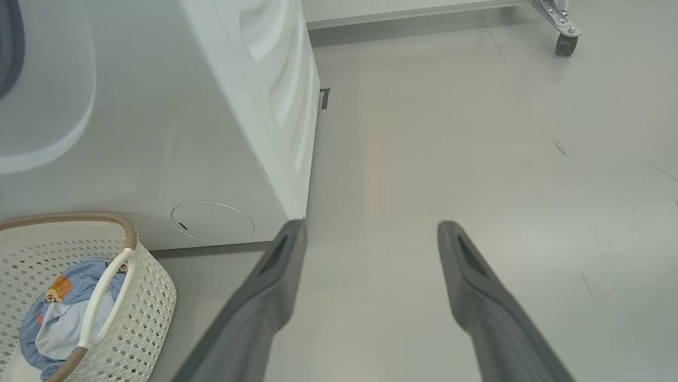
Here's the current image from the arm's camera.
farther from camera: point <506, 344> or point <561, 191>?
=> Probably point <561, 191>.
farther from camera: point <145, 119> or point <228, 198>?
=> Probably point <228, 198>.
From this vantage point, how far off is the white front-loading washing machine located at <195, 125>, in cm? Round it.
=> It's about 34cm away.
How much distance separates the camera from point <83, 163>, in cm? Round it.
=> It's roughly 38cm from the lens.
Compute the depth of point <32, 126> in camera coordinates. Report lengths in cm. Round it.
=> The camera is 36cm from point <32, 126>.
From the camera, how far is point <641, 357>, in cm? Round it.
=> Close to 35cm.
